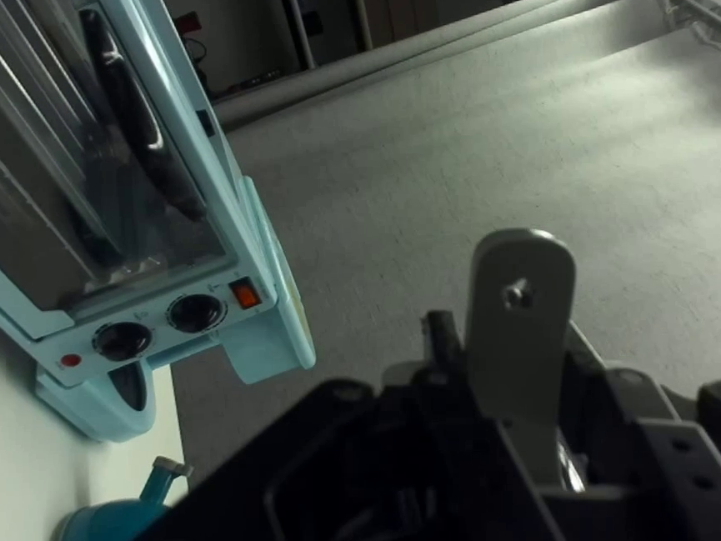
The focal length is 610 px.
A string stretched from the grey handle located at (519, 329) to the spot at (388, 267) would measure one hundred twenty-five centimetres.
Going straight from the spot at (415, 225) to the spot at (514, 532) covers one hundred thirty-eight centimetres.
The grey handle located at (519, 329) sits fourteen centimetres from the camera.
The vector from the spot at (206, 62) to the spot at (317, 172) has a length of one hundred fifty-seven centimetres.
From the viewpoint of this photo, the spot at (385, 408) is twelve centimetres away.
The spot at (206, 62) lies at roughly two hundred ninety centimetres from the camera.
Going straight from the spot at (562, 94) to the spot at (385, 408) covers one hundred sixty-three centimetres.
